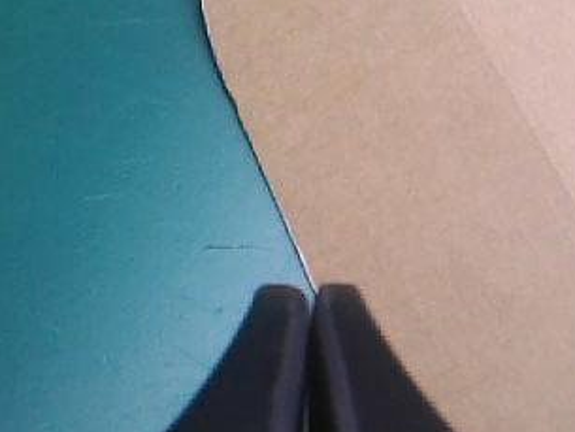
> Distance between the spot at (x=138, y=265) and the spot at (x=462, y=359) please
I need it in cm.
12.1cm
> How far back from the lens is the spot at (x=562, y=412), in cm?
31.1cm
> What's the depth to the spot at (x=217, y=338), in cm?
34.0cm
